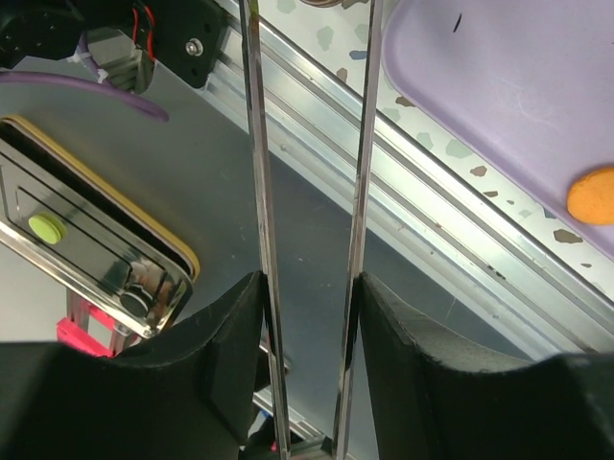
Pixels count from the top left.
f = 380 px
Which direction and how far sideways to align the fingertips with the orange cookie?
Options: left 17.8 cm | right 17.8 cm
right 17.8 cm
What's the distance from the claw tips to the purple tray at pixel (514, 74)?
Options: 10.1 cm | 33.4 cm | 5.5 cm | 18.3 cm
18.3 cm
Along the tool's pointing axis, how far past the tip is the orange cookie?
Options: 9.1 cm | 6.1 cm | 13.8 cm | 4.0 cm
9.1 cm
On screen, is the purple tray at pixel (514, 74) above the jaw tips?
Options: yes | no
yes
